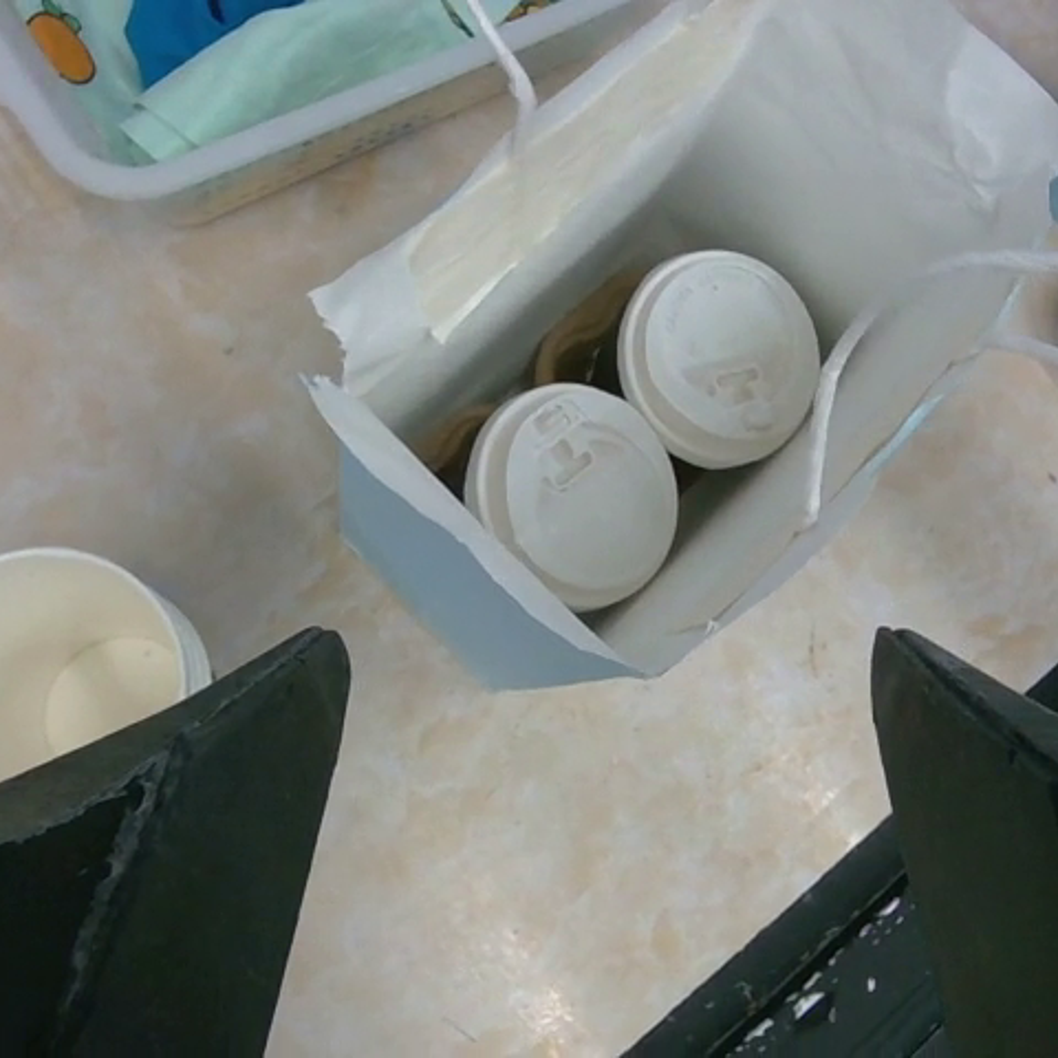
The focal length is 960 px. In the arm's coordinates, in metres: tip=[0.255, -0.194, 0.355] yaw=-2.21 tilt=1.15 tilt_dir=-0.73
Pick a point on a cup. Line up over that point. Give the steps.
Cup: pixel (49, 651)
Going straight down, the gripper lands at: (467, 750)
Gap right in the picture ≈ -0.168 m
Gap up in the picture ≈ 0.031 m
Picture right, in the arm's axes = (cos(yaw), sin(yaw)) = (cos(-2.21), sin(-2.21)) = (-0.597, -0.803)
Picture up, in the arm's axes = (-sin(yaw), cos(yaw)) = (0.803, -0.597)
Move = gap right × picture right + gap up × picture up = -0.168 × (-0.597, -0.803) + 0.031 × (0.803, -0.597) = (0.125, 0.116) m
Goal = tip + move = (0.255, -0.194) + (0.125, 0.116) = (0.380, -0.078) m
Distance to move = √(0.125² + 0.116²) = 0.171 m
Already lined up (within 0.02 m)? 0.171 ≥ 0.02, so no
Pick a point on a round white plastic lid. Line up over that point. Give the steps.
Round white plastic lid: pixel (717, 340)
Going straight down, the gripper lands at: (467, 750)
Gap right in the picture ≈ 0.085 m
Gap up in the picture ≈ 0.157 m
Picture right, in the arm's axes = (cos(yaw), sin(yaw)) = (cos(-2.21), sin(-2.21)) = (-0.597, -0.803)
Picture up, in the arm's axes = (-sin(yaw), cos(yaw)) = (0.803, -0.597)
Move = gap right × picture right + gap up × picture up = 0.085 × (-0.597, -0.803) + 0.157 × (0.803, -0.597) = (0.075, -0.162) m
Goal = tip + move = (0.255, -0.194) + (0.075, -0.162) = (0.330, -0.356) m
Distance to move = √(0.075² + (-0.162)²) = 0.179 m
Already lined up (within 0.02 m)? 0.179 ≥ 0.02, so no
